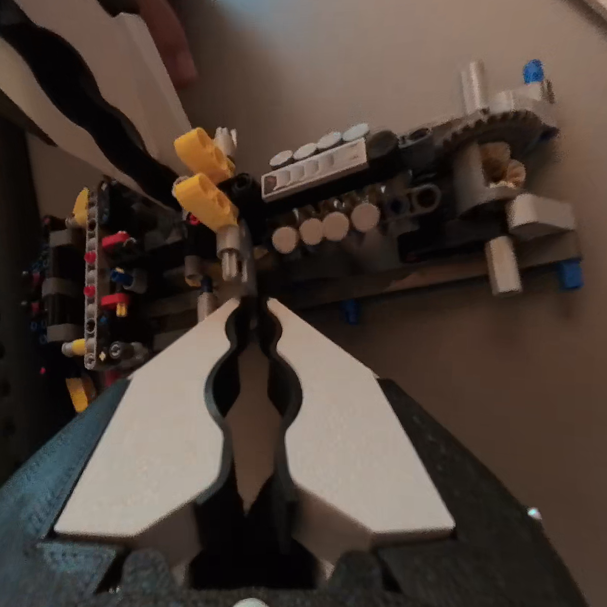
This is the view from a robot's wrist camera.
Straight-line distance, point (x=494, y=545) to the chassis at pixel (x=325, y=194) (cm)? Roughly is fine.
It comes to 10 centimetres.
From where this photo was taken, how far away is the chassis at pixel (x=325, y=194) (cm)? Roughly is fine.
Close to 13 centimetres.
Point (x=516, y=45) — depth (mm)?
Its depth is about 150 millimetres.
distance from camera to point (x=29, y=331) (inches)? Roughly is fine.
I'd estimate 8 inches.
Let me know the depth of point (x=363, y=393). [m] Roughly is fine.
The camera is 0.09 metres from point (x=363, y=393).
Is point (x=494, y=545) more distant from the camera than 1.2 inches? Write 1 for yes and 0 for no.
1
